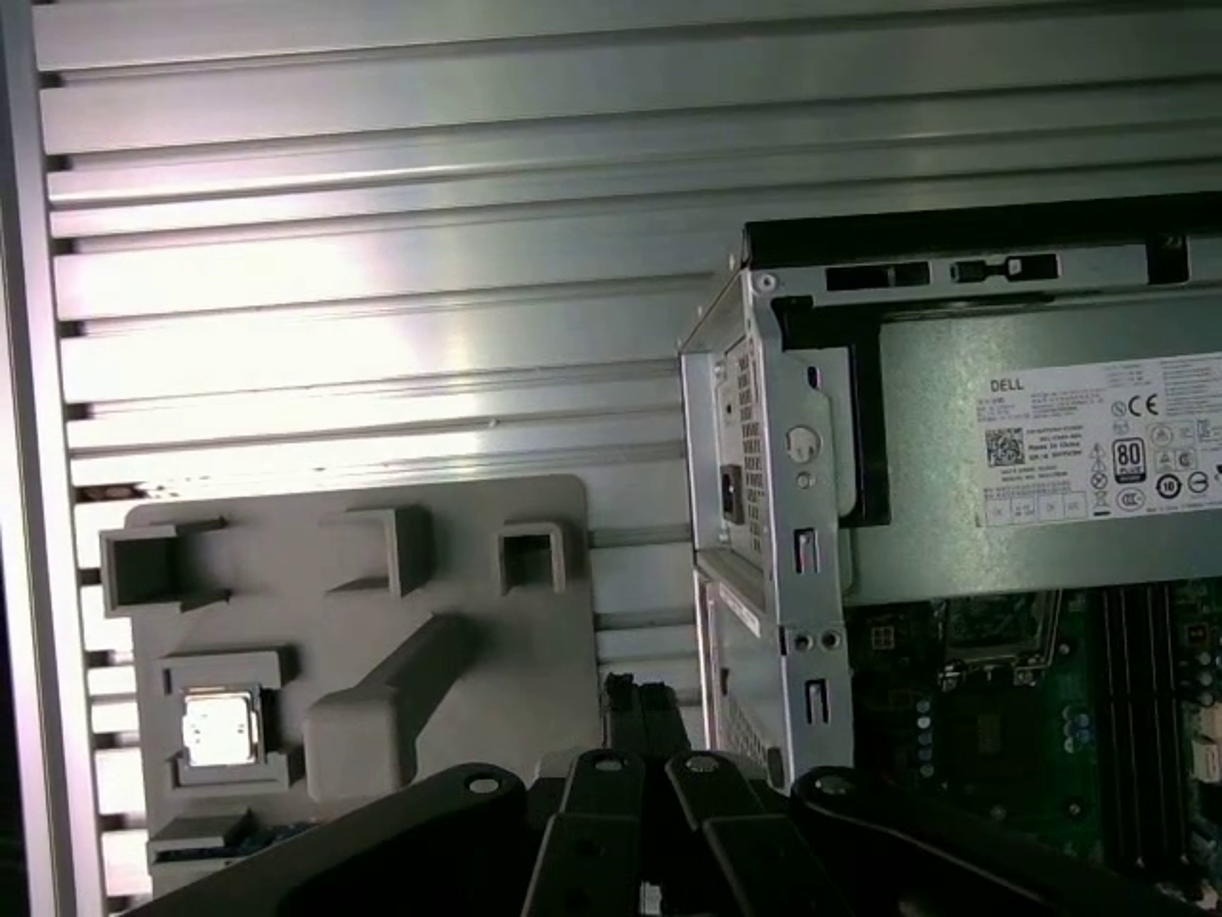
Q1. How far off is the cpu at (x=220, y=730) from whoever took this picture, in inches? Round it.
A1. 14 inches

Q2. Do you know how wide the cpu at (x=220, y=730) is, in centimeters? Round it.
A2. 3 centimeters

